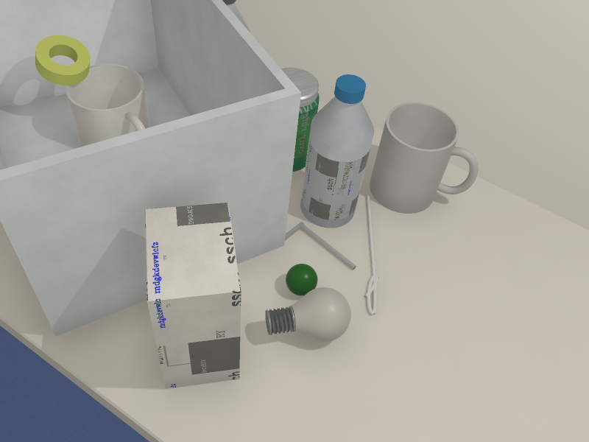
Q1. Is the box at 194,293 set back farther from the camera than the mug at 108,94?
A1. no

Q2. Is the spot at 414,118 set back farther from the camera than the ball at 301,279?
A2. yes

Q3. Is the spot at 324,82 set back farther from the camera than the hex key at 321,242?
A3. yes

